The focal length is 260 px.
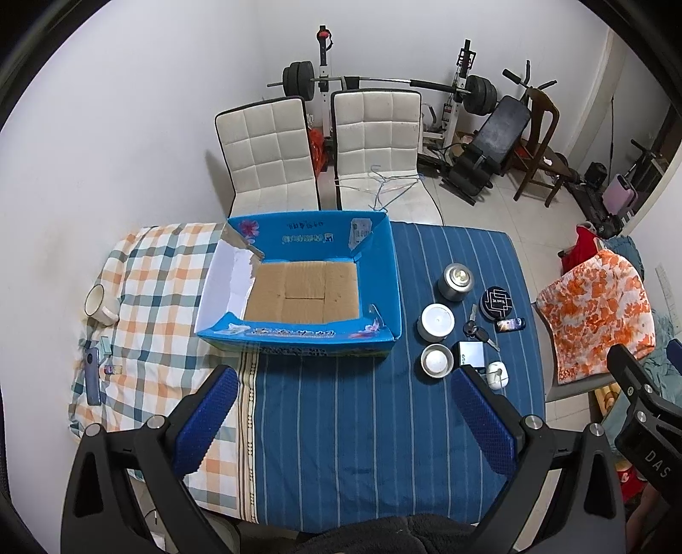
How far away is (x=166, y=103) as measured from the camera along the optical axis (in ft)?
2.189

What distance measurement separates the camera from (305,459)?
0.393 m

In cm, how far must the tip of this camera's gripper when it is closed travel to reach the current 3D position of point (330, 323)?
37.2

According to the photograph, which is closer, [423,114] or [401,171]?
[401,171]

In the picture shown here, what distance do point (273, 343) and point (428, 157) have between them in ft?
6.175

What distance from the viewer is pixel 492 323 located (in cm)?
50.3

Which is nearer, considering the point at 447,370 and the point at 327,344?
the point at 327,344

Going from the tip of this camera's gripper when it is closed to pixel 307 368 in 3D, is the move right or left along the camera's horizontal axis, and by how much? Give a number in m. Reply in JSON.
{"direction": "left", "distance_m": 0.066}

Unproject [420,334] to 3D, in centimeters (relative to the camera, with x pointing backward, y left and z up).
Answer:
(-49.7, -15.3, -9.0)

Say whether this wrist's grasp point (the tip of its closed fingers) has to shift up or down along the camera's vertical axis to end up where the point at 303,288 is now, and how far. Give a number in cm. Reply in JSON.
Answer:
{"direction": "up", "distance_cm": 3.7}

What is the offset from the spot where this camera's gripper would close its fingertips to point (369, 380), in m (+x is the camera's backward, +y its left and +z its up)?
(-0.329, -0.050, -0.134)

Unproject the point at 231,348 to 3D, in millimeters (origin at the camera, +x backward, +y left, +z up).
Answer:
(-461, 215, -113)

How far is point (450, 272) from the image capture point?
1.663 ft

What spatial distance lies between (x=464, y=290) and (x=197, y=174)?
1235mm

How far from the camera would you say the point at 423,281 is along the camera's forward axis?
55.4 cm

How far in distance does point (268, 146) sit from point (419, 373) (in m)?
1.092

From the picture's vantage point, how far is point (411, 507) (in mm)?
339

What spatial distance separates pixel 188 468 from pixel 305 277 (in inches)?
19.97

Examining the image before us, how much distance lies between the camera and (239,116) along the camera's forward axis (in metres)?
0.880

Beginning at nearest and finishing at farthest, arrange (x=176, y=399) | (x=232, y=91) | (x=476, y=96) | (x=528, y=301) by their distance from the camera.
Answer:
(x=176, y=399) < (x=528, y=301) < (x=232, y=91) < (x=476, y=96)

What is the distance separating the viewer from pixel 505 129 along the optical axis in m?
1.354

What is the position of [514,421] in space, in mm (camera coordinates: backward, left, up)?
(-67, -59, -46)

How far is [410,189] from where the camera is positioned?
3.708 ft

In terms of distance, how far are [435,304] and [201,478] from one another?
59.0 cm

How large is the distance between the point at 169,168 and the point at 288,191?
0.571 meters

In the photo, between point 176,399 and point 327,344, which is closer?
point 327,344

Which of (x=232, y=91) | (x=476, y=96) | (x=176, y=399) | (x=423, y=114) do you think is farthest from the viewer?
(x=423, y=114)
